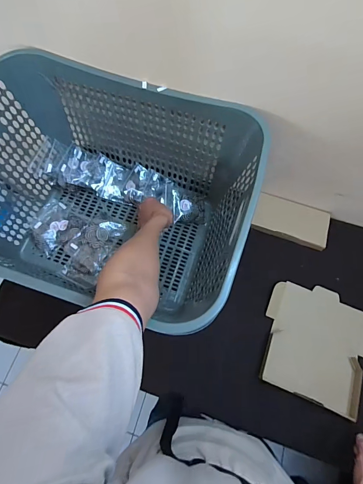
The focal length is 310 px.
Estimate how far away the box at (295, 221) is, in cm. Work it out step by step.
Edges: (255, 209), (328, 233)
Real span ≈ 20.3 cm
Span in the image = √((328 − 255)² + (233 − 209)²) = 77 px
Distance = focal length × real span ÷ span in the image = 310 × 20.3 ÷ 77 = 81.7 cm
